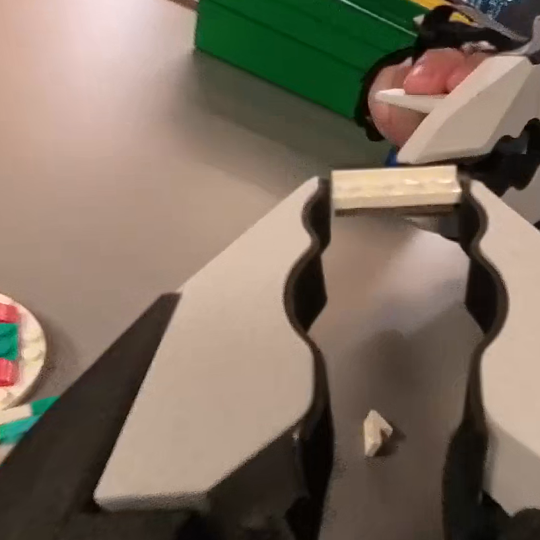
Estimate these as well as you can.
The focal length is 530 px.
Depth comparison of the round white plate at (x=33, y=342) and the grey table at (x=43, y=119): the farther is the grey table.
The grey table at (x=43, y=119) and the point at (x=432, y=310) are 249 millimetres apart.
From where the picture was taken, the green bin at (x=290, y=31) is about 490 millimetres away.
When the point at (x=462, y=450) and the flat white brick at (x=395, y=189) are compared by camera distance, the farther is the point at (x=462, y=450).
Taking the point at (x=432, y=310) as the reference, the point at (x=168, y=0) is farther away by 353 millimetres.
